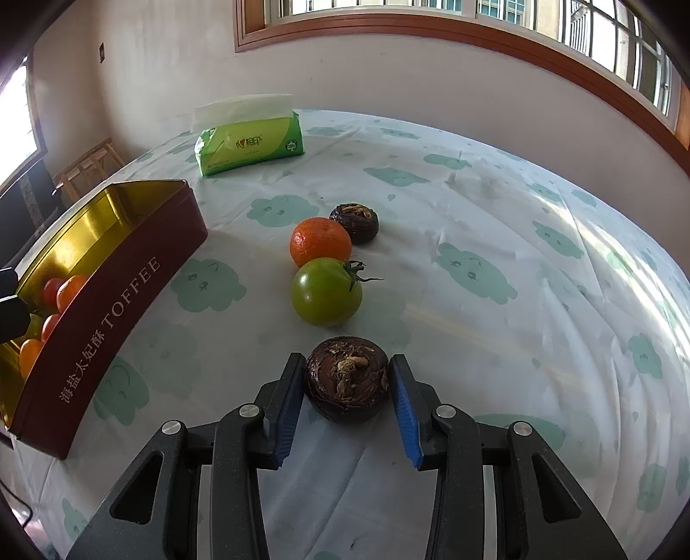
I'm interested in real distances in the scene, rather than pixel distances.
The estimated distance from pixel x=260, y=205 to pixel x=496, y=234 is 21 centimetres.
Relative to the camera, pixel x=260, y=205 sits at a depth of 22 centimetres.
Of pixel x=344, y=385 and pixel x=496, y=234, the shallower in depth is pixel x=344, y=385.
